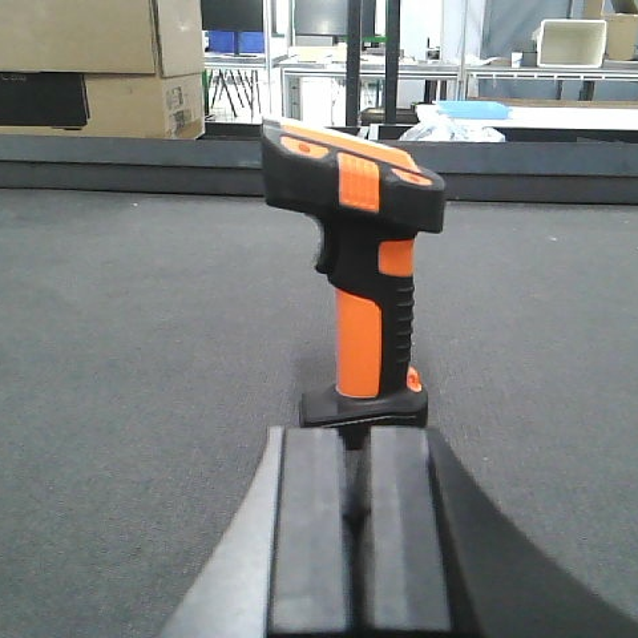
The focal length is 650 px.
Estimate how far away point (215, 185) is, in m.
0.969
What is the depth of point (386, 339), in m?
0.377
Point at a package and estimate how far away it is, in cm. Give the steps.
Pixel: (95, 105)
Edges: (66, 73), (66, 134)
Span in pixels = 134 − 73 = 61 px
True span ≈ 8.7 cm
Depth = focal length × true span / span in pixels = 650 × 8.7 / 61 = 92.7 cm
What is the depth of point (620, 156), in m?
0.929
